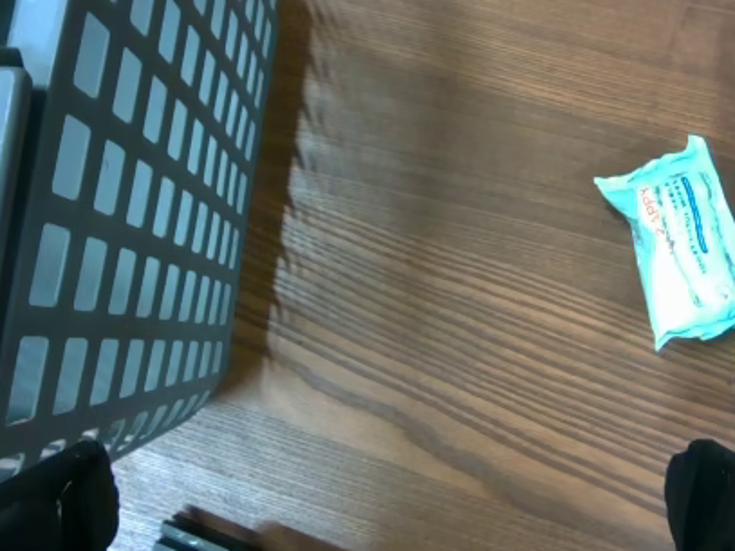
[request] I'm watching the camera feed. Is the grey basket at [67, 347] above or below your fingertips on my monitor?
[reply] Above
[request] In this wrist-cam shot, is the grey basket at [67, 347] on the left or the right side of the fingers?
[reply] Left
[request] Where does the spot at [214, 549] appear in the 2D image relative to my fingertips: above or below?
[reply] Below
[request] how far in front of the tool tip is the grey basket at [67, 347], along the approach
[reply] 9.8 centimetres
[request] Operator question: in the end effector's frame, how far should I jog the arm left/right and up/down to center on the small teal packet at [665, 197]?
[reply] Right 16.4 centimetres, down 5.0 centimetres
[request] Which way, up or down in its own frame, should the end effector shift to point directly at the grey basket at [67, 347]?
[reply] Down
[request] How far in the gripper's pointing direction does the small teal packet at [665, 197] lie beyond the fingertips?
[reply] 27.2 centimetres
